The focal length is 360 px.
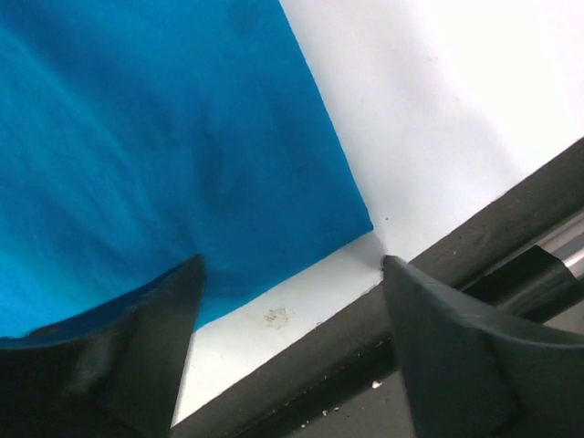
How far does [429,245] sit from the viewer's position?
0.502ft

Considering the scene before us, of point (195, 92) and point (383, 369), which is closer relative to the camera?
point (195, 92)

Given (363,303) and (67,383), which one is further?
(363,303)

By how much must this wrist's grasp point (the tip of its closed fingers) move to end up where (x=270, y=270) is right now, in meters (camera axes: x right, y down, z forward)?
(-0.009, 0.003, 0.004)

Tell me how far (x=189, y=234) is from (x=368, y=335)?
0.096 m

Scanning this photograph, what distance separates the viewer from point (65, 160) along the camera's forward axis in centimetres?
14.1

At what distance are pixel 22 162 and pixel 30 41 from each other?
0.046m

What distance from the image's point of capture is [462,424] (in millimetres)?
80

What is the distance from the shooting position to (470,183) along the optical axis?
143 mm

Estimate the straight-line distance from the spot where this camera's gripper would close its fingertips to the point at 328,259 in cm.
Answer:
1.8

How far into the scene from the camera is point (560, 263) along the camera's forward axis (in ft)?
0.496

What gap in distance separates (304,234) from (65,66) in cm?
10.9

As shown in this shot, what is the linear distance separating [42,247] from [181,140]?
8.0 cm

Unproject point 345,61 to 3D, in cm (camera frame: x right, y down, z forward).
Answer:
(1.8, -5.8, 12.9)

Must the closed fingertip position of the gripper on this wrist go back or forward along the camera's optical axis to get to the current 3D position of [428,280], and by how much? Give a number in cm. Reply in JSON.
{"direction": "back", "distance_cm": 3.8}

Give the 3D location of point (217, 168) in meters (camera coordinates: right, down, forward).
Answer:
(-0.030, -0.021, 0.139)

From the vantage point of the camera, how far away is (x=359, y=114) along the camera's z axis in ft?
0.444

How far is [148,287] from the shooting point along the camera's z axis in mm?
107

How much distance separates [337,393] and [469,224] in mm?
106

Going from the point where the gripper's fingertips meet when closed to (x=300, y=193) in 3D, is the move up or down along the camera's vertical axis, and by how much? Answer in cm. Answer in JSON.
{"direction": "up", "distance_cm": 2.9}

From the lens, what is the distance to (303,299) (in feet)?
0.535

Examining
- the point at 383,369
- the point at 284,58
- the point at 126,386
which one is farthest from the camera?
the point at 383,369

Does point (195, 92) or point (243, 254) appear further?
point (243, 254)

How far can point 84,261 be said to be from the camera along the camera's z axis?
0.500ft

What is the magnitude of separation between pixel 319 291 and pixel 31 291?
5.13 inches

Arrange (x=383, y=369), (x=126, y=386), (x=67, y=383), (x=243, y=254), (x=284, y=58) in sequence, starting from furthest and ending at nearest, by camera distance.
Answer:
(x=383, y=369), (x=243, y=254), (x=284, y=58), (x=126, y=386), (x=67, y=383)

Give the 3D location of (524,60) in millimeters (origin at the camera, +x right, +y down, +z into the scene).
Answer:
(83, -58, 128)
